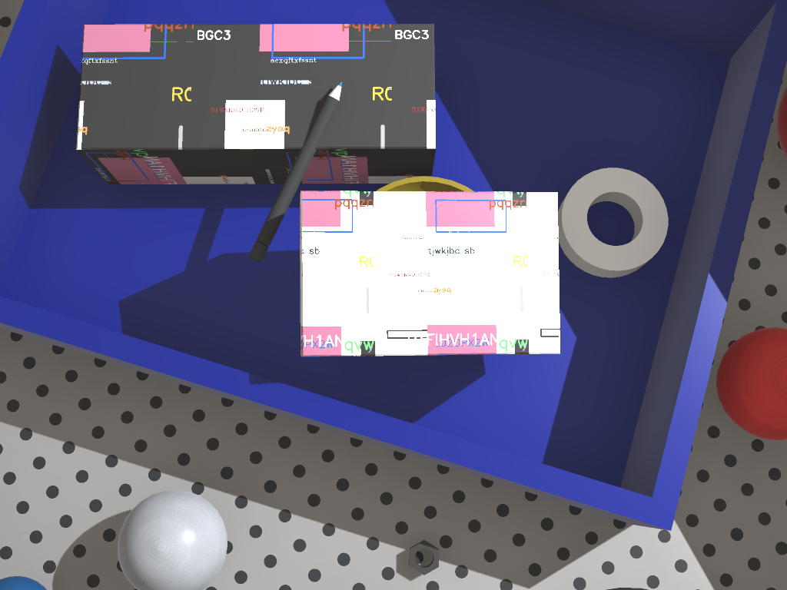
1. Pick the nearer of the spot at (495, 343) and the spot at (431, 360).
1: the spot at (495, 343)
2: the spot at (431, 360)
1
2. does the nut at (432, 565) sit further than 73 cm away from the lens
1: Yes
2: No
2
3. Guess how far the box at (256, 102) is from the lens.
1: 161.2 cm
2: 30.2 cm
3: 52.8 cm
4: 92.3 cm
3
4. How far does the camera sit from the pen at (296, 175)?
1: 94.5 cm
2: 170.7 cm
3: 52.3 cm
3
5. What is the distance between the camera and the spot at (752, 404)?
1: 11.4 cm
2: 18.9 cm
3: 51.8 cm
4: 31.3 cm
3
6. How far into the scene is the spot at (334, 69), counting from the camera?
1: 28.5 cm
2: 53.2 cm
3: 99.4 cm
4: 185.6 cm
2
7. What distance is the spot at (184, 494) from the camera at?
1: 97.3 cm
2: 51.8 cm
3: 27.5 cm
2
